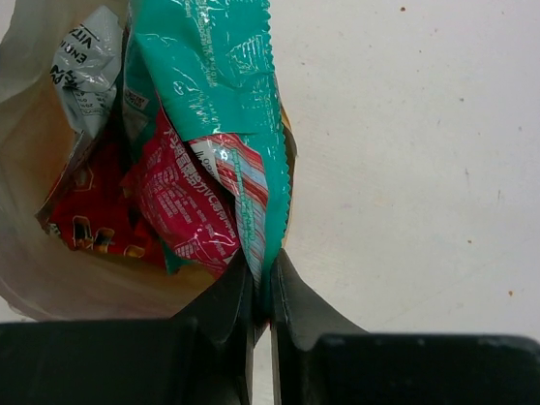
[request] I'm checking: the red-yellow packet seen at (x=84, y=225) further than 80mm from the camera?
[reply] yes
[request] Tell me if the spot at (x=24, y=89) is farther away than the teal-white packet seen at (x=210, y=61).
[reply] yes
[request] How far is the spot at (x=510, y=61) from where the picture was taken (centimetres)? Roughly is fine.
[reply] 43cm
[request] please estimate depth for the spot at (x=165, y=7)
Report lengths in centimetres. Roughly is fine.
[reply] 10cm
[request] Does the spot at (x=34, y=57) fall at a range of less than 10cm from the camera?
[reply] no
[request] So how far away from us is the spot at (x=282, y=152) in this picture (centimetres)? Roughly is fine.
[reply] 11cm
